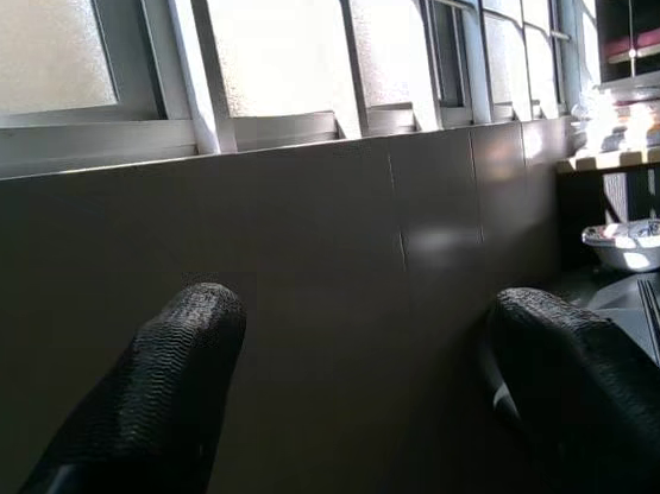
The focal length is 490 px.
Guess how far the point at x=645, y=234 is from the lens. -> 0.731 m.
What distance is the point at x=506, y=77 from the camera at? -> 0.936 m.
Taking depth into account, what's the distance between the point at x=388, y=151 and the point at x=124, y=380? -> 0.446 m.
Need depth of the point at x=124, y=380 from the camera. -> 0.064 m.
